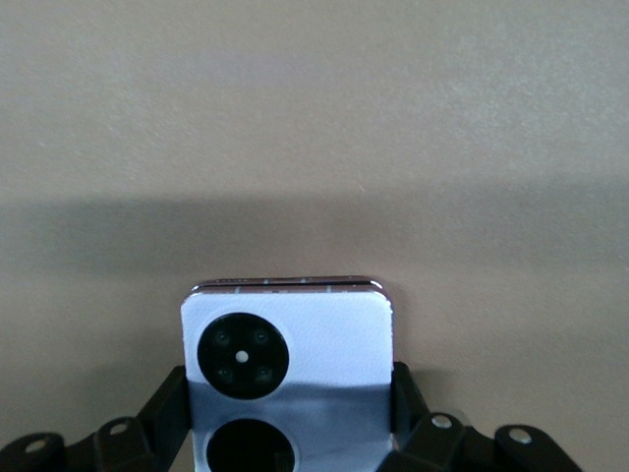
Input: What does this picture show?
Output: It shows a pale folding phone between the black fingers of a gripper, against a plain beige-grey background.
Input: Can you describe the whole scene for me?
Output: A pale bluish-white folding phone with two round black areas on its face is held between two black gripper fingers at the bottom of the view. Behind it is a plain beige-grey surface with a soft, darker band of shadow running across it.
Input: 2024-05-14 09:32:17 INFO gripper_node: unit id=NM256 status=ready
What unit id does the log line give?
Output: NM256
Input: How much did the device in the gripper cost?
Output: I can't tell its price from a photo.
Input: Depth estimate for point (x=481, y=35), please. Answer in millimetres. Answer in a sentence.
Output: From the viewpoint of this photo, point (x=481, y=35) is 121mm away.
